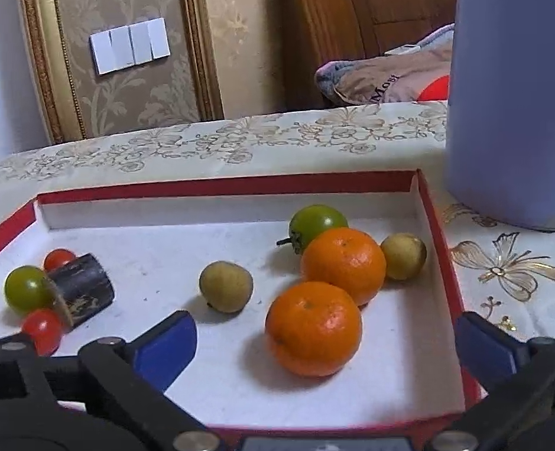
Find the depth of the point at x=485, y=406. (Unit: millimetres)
approx. 63 mm
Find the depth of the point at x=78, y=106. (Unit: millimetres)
approx. 857 mm
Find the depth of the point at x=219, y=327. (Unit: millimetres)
approx. 235 mm
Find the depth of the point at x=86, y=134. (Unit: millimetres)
approx. 891 mm
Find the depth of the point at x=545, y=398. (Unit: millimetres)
approx. 66 mm
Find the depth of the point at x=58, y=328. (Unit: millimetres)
approx. 227 mm
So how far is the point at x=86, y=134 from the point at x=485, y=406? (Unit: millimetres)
approx. 971 mm
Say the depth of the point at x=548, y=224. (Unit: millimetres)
approx. 266 mm
